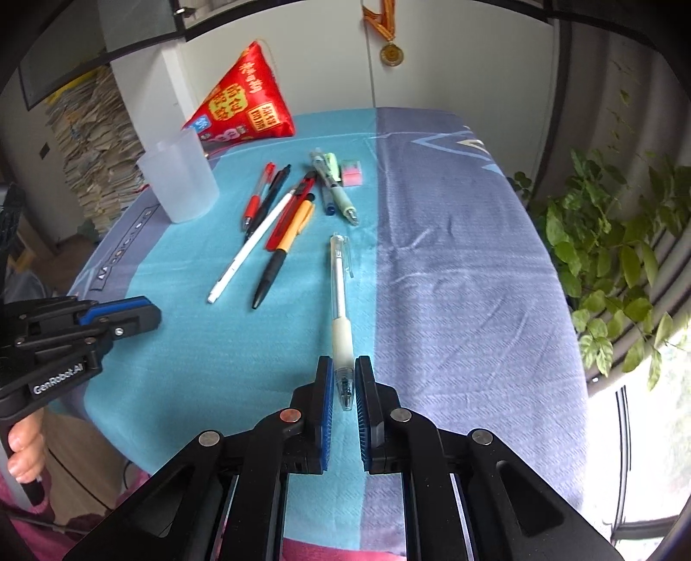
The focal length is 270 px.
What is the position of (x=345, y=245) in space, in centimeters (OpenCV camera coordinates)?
(0.2, -3.8, 20.0)

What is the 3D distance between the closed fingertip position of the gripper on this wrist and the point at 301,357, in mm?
36

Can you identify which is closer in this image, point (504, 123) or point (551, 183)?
point (504, 123)

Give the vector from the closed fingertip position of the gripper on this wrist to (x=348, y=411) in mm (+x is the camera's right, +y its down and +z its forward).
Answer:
(2, 25, 2)

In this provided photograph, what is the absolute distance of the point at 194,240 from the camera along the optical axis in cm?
24.0

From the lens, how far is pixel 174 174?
21.6 cm

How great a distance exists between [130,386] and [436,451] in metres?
0.214

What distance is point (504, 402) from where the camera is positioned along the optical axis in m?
0.120

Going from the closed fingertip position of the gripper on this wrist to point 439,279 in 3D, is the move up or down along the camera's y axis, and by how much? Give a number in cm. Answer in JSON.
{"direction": "up", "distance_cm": 4.7}

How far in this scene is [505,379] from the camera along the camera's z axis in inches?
5.01

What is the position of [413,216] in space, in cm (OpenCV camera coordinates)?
(6.1, -6.7, 21.5)

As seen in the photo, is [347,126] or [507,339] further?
[347,126]

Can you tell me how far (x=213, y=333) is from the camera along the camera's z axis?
0.559 ft

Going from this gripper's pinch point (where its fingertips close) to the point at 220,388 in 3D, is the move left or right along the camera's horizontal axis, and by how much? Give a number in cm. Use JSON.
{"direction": "left", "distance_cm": 7.7}

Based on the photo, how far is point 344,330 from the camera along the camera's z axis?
0.137 metres

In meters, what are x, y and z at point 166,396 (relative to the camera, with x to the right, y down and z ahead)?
(-0.122, 0.070, 0.145)

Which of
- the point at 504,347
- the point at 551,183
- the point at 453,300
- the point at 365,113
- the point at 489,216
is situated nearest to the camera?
the point at 504,347

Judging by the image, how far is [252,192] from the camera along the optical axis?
27.8cm

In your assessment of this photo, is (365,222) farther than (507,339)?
Yes

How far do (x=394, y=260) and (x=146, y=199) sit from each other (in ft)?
1.389

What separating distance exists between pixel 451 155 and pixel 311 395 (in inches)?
12.50

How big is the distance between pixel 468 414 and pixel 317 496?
3.50 inches

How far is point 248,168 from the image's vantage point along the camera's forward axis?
1.057ft

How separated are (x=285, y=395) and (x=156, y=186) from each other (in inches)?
10.28

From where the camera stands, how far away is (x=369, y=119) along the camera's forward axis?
1.254ft

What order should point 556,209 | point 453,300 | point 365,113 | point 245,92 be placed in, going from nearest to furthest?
point 453,300
point 245,92
point 556,209
point 365,113

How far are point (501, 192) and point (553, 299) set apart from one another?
13.6cm
